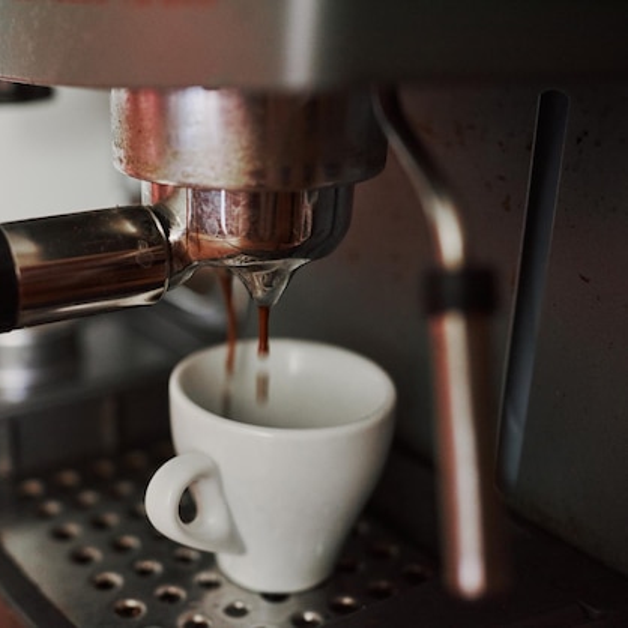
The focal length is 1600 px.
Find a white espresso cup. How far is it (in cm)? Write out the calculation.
Pixel: (274, 457)
Edges: (217, 562), (337, 349)
Span in pixels = sqrt((337 - 217)**2 + (562 - 349)**2) = 244 px
Real span ~ 7.2 cm
Depth = focal length * real span / span in pixels = 1600 * 7.2 / 244 = 47.2 cm
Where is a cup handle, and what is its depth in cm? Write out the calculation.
Pixel: (206, 499)
Edges: (164, 463), (230, 553)
Span in pixels = sqrt((230 - 164)**2 + (553 - 463)**2) = 112 px
Real span ~ 3.2 cm
Depth = focal length * real span / span in pixels = 1600 * 3.2 / 112 = 45.7 cm
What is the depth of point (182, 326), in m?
0.67
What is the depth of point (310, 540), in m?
0.48
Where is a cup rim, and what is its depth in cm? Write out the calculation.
Pixel: (289, 430)
Edges: (172, 385), (394, 400)
Span in pixels = sqrt((394 - 172)**2 + (400 - 385)**2) = 223 px
Real span ~ 6.5 cm
Depth = focal length * real span / span in pixels = 1600 * 6.5 / 223 = 46.6 cm
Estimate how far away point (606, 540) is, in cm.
46.8
